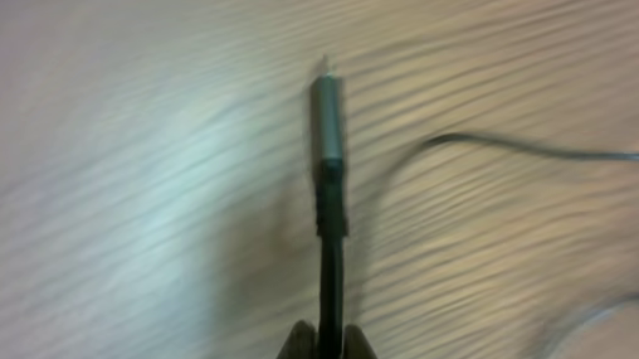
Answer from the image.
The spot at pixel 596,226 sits 27.4 centimeters from the camera.
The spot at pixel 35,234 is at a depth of 21.1 centimeters.
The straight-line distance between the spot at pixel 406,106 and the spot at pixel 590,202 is 14.9 centimeters.
